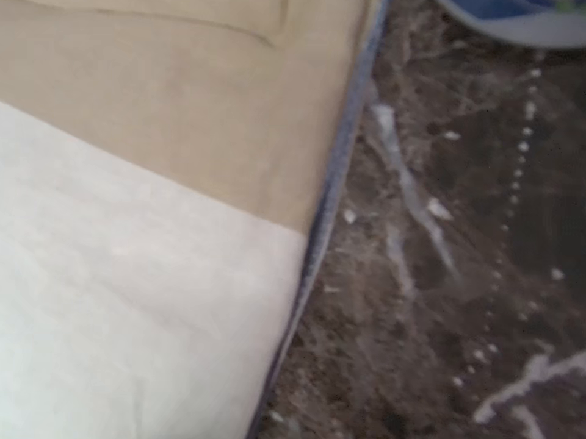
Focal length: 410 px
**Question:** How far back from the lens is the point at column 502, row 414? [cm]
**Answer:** 11.1 centimetres

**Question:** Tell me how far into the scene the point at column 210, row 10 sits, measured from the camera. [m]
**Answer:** 0.115 metres

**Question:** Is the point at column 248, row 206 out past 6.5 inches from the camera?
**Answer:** no

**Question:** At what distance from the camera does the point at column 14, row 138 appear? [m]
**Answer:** 0.104 metres

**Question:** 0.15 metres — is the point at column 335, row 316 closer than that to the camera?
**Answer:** yes

